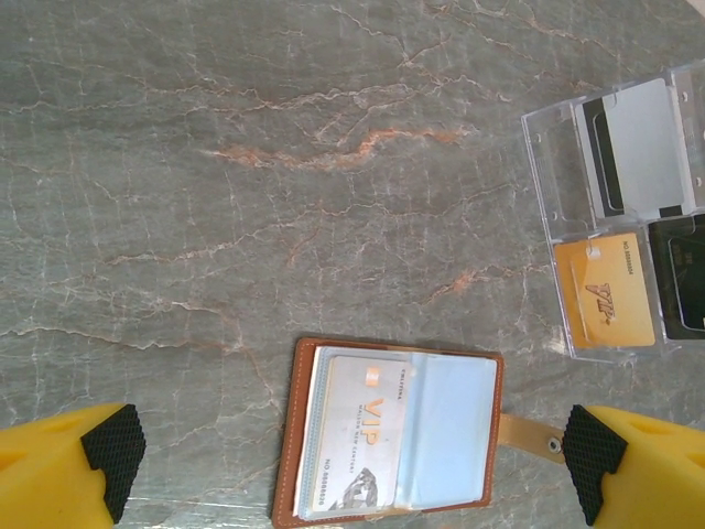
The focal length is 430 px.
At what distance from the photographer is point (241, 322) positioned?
0.231m

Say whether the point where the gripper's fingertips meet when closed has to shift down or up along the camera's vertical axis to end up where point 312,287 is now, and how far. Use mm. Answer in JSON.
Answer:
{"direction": "up", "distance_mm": 22}

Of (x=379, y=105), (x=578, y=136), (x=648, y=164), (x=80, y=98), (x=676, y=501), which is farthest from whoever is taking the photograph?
(x=578, y=136)

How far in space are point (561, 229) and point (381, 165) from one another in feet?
0.547

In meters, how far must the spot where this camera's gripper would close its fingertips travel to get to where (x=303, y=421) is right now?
0.156

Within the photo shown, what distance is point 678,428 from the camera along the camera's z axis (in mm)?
77

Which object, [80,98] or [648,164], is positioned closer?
[80,98]

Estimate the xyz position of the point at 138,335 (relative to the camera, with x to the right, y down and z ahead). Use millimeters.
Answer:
(-101, 34, 208)

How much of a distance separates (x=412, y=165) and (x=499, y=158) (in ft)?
0.259

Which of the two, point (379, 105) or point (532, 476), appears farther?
point (532, 476)

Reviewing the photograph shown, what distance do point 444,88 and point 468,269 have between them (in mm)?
125

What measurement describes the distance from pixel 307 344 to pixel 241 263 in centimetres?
5.8

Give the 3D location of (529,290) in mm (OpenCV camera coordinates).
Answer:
(139, 19, 329)

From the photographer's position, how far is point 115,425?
0.084m

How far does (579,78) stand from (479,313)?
22.2 cm

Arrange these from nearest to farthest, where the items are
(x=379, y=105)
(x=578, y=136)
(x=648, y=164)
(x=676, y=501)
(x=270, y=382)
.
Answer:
1. (x=676, y=501)
2. (x=270, y=382)
3. (x=379, y=105)
4. (x=648, y=164)
5. (x=578, y=136)

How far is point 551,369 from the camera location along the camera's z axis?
1.114 feet

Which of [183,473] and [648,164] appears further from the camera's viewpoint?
[648,164]

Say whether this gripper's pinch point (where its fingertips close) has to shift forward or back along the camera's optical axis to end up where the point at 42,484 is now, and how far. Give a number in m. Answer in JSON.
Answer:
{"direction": "back", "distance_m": 0.028}

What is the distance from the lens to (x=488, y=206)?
31.1cm

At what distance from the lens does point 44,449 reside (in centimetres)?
7.0

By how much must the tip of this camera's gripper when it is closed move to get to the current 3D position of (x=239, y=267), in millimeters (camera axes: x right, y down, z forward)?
(-58, -34, 137)

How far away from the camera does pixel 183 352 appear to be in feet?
0.713

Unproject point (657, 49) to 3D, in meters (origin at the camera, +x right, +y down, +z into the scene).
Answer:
(0.297, -0.207, 0.411)

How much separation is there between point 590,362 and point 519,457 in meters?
0.106

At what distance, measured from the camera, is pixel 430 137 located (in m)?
0.288

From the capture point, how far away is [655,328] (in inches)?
12.51
